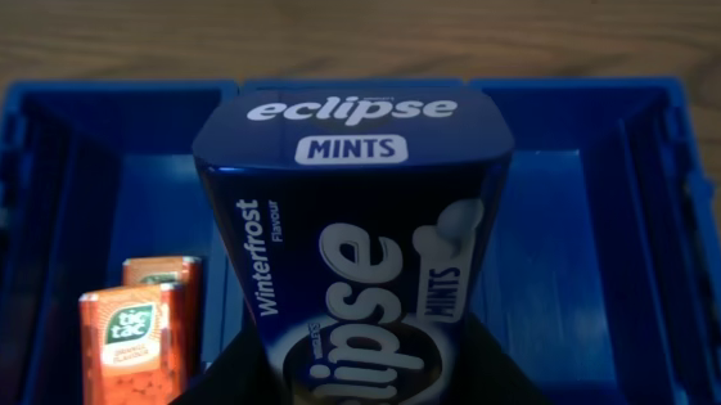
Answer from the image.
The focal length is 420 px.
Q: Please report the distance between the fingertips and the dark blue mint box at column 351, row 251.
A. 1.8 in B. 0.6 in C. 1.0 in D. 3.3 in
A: A. 1.8 in
